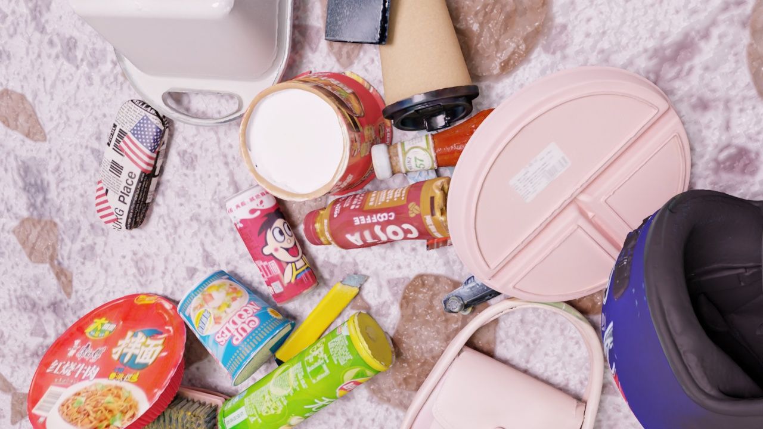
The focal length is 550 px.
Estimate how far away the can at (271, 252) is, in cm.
61.3
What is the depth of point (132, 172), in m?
0.621
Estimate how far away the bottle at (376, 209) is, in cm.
55.7
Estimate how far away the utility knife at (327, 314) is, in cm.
64.4
